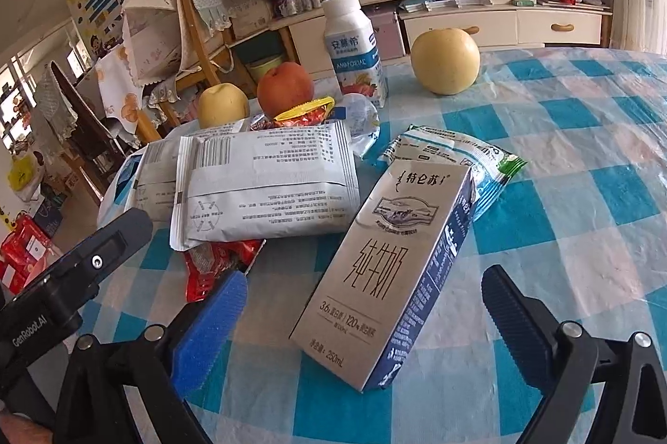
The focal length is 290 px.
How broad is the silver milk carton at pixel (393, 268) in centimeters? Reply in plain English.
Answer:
That'd be about 6.2 cm.
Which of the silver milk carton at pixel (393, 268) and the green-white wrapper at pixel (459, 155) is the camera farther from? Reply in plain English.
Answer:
My answer is the green-white wrapper.
